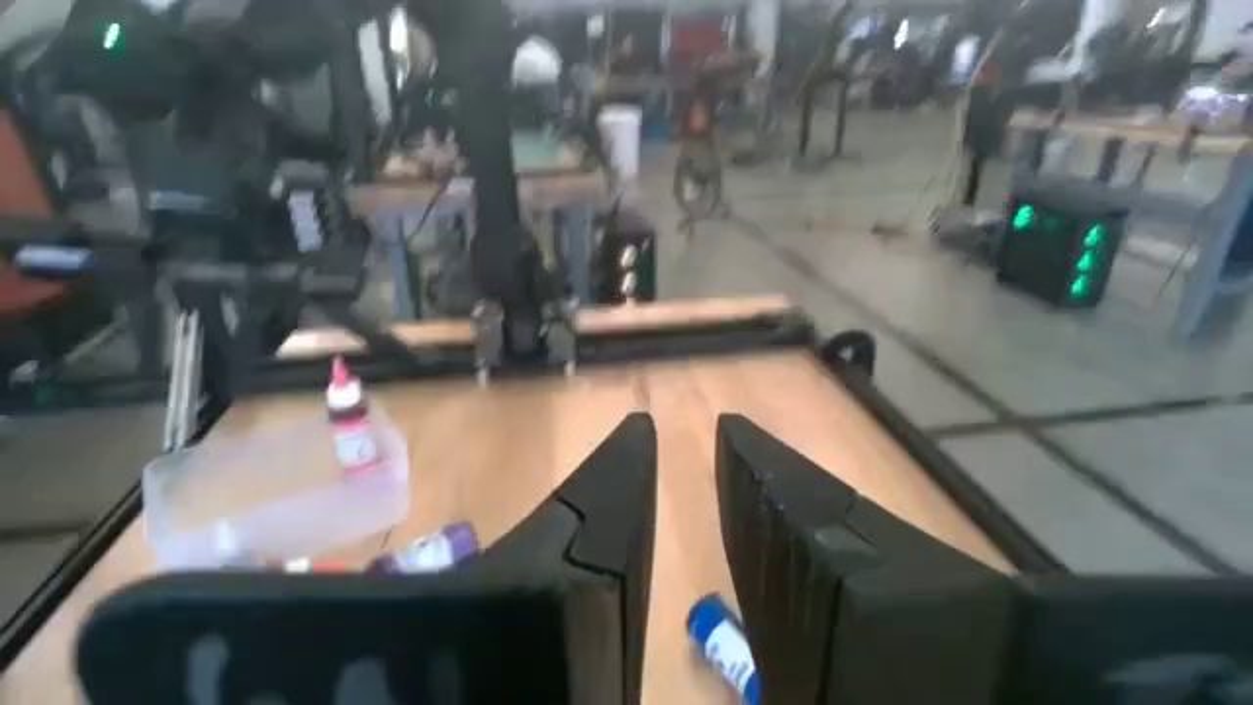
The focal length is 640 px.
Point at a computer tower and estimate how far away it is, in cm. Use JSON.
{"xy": [1064, 226], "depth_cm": 293.7}
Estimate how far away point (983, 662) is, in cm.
4.0
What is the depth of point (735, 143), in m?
4.381
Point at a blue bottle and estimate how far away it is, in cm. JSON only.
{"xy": [715, 629], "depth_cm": 39.6}
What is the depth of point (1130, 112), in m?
2.773
